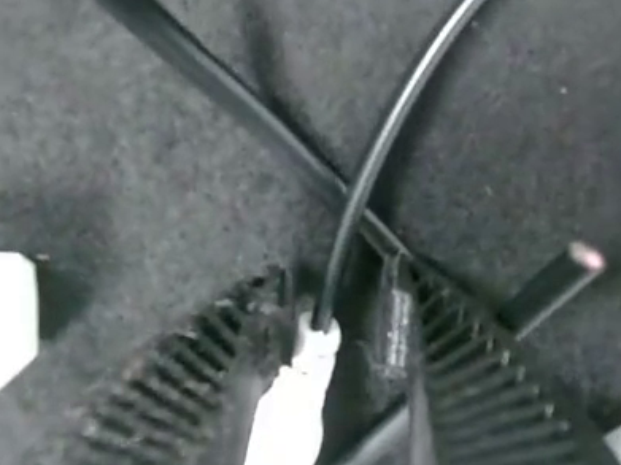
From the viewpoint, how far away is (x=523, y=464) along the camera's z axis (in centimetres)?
8.6

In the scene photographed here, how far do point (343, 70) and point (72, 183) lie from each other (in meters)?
0.048

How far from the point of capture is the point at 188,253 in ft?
0.399

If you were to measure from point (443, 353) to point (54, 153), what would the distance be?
0.068 m

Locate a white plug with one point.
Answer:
[288, 426]

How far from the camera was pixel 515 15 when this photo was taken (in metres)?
0.097

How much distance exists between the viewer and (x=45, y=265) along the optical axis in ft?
0.415

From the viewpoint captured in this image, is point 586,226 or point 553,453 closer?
point 553,453

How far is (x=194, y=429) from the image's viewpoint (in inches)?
3.66

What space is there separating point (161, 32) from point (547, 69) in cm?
5.5

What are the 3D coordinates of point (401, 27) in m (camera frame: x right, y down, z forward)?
(0.013, -0.029, 0.100)

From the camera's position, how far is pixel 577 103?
4.01 inches

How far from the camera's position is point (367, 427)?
0.135 meters

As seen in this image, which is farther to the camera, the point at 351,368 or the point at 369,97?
the point at 351,368

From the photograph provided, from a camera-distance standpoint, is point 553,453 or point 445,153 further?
point 445,153

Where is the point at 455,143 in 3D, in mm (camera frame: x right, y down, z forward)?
(22, -13, 107)

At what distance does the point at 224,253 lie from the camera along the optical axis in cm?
12.1
